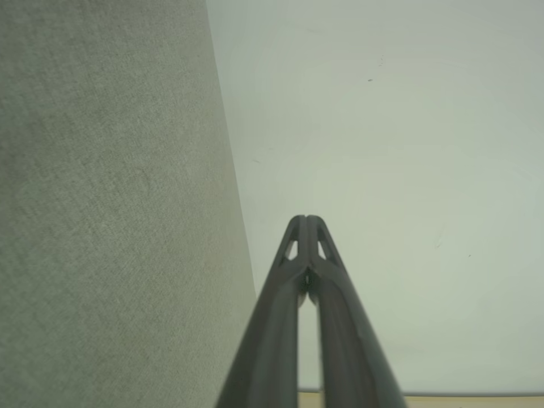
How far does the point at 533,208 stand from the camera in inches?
20.68

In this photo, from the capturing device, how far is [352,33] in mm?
490

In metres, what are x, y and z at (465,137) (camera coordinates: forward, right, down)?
(0.497, 0.373, -0.129)

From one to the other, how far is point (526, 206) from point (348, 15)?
533 millimetres

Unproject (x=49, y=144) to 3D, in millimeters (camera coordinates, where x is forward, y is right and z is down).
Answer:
(137, -106, -28)

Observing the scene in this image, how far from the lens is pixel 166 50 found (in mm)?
232

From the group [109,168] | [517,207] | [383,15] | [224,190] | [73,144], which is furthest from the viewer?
[517,207]

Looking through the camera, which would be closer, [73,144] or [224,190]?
[73,144]

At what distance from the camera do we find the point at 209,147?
1.068ft

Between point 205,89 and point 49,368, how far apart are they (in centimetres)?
28.0

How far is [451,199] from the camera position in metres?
0.550

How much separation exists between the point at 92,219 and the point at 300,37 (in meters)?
0.492

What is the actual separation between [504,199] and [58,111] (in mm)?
713

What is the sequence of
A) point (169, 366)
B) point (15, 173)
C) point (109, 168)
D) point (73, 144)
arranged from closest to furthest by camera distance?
1. point (15, 173)
2. point (73, 144)
3. point (109, 168)
4. point (169, 366)

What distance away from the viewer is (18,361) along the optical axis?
126 millimetres

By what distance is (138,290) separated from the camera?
200 mm

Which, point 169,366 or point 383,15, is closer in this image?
point 169,366

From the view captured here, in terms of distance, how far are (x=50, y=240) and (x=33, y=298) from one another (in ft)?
0.093

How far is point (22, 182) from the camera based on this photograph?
0.413 ft

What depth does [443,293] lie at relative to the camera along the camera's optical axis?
65.4cm

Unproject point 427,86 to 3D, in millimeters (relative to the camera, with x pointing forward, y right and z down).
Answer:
(482, 285, -217)

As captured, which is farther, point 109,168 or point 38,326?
point 109,168

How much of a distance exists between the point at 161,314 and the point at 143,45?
20.6cm
